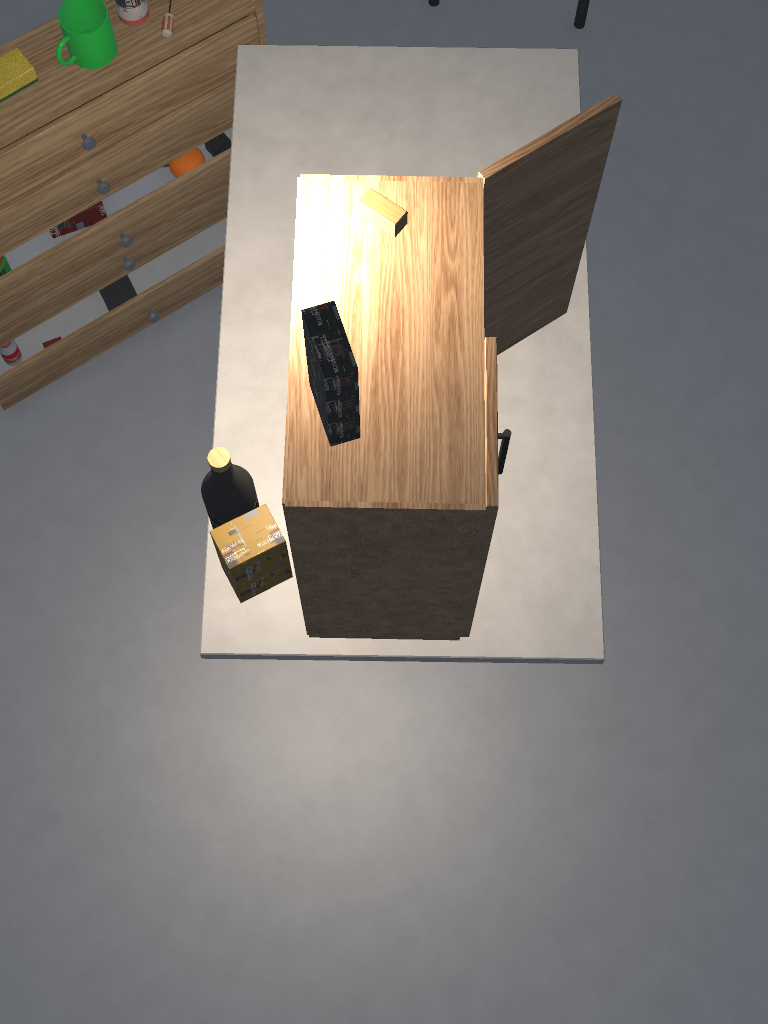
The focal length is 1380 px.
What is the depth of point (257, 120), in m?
2.394
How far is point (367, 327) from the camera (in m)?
1.625
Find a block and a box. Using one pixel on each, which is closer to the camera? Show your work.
Block: pixel (382, 212), depth ≈ 164.8 cm
Box: pixel (252, 553), depth ≈ 193.8 cm
Compare the depths: 164.8 < 193.8
Closer to the camera: block
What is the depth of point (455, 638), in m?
2.059
